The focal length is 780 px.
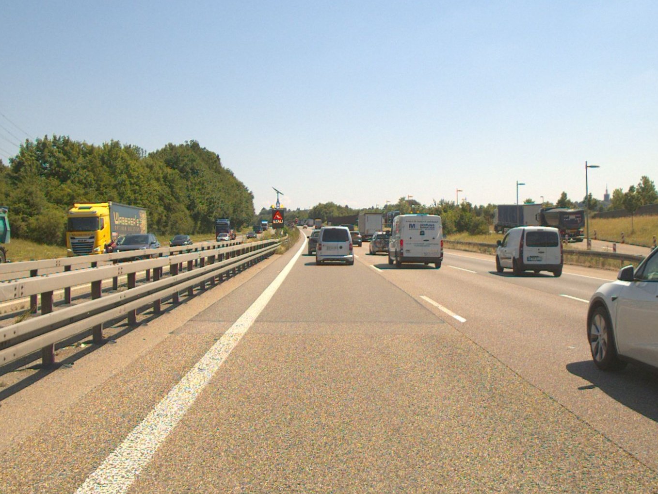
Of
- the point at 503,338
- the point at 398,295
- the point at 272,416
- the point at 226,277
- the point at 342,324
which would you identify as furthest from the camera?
the point at 226,277

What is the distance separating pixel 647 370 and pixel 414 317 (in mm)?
6569

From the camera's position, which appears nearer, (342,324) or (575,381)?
(575,381)

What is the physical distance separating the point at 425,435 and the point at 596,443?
4.21 ft

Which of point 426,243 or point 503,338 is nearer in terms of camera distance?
point 503,338

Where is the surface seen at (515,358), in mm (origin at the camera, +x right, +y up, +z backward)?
(2331, -1328, -9808)

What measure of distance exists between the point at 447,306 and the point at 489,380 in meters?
8.39

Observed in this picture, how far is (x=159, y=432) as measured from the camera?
6.06 meters

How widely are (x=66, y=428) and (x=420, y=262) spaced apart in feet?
94.7

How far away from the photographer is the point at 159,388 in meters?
7.70

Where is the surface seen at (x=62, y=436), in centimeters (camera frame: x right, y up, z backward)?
(-200, -136, -593)

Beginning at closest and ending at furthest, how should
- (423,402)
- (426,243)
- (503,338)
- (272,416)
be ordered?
(272,416) < (423,402) < (503,338) < (426,243)

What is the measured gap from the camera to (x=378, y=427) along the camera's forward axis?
619 centimetres

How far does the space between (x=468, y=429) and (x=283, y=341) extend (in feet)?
17.0

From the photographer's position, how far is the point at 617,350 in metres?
8.56

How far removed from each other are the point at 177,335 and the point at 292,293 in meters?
7.81

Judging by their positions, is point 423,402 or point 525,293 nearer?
point 423,402

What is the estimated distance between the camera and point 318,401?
7.21m

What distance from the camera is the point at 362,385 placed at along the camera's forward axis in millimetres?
7984

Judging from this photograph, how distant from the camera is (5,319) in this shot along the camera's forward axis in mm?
14532

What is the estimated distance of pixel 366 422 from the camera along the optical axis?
651cm

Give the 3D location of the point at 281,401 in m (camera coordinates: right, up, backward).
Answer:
(-0.44, -1.35, -7.26)

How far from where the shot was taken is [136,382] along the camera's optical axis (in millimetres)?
8156
